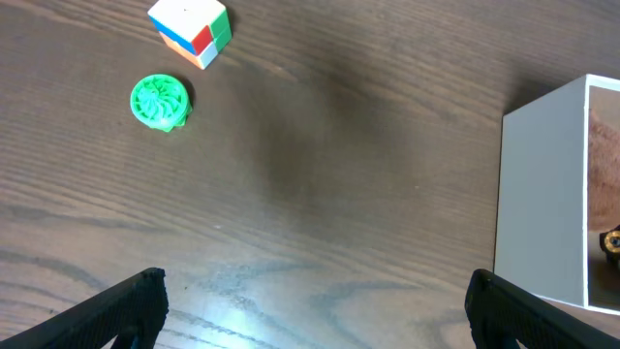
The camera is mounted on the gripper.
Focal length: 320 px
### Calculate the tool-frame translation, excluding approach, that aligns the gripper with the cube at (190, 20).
Left: 11.0 centimeters, up: 7.3 centimeters.

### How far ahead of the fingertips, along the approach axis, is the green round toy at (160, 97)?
22.6 centimeters.

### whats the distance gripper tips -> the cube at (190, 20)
27.8 centimeters.

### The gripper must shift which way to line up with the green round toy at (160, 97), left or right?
Left.

